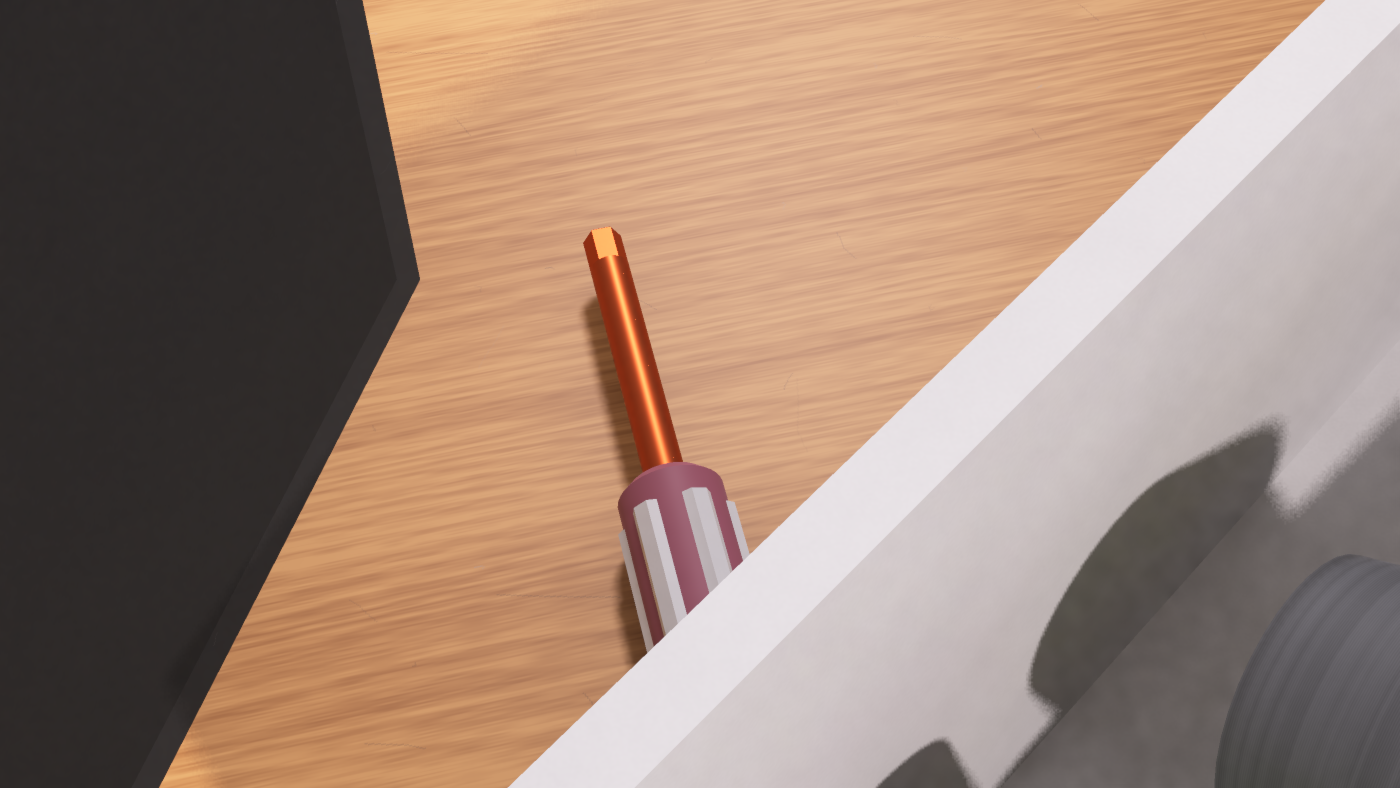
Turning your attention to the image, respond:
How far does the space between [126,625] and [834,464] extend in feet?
0.684

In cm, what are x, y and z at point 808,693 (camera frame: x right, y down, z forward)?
(1.5, 4.2, 28.1)

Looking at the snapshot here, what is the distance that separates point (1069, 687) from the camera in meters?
0.421

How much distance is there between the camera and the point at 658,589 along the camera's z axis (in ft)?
1.415

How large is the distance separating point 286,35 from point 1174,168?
0.136 metres

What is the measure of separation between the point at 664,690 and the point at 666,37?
33.4 cm

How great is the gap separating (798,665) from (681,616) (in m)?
0.157

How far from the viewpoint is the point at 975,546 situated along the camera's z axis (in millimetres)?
304

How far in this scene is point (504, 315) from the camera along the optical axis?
1.654 feet

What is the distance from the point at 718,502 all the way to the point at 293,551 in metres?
0.100

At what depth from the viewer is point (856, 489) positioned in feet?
0.891

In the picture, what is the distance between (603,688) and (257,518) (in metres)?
0.121

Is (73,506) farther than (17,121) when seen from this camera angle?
Yes

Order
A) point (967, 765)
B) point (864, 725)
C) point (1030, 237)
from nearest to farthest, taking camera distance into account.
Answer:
point (864, 725), point (967, 765), point (1030, 237)

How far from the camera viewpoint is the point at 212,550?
13.00 inches

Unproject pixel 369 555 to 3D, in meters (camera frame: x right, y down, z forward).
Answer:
(-0.076, 0.037, 0.465)

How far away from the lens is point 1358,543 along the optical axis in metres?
0.459

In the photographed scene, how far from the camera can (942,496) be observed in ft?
0.907

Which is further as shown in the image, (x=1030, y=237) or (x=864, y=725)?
(x=1030, y=237)

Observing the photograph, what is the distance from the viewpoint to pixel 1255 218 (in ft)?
1.052

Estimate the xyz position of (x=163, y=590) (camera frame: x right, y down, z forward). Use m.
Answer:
(-0.084, 0.031, 0.316)

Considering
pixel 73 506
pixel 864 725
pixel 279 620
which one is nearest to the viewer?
pixel 73 506
